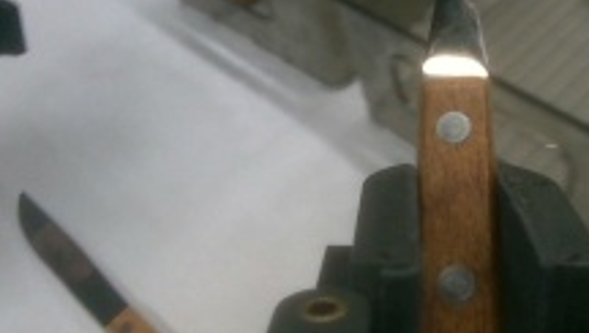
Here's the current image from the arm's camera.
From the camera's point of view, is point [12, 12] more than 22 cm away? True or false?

True

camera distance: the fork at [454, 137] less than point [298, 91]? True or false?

True

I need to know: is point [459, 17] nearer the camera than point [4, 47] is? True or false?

True

